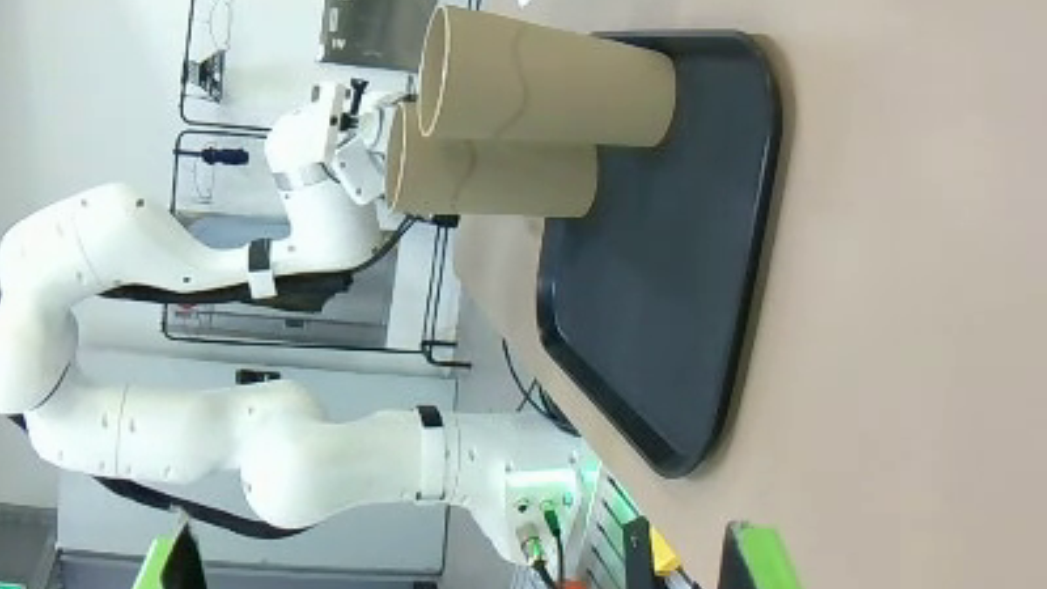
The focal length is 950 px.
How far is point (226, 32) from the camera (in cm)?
406.8
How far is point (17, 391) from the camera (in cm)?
92.2
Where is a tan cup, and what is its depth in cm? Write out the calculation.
Location: (501, 77)
Endpoints: (540, 143), (554, 28)
Apparent span = √((554 - 540)² + (143 - 28)²) = 116 px
True span ≈ 7.3 cm
Distance from the camera = focal length · true span / apparent span = 950 · 7.3 / 116 = 59.8 cm
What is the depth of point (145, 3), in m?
3.99
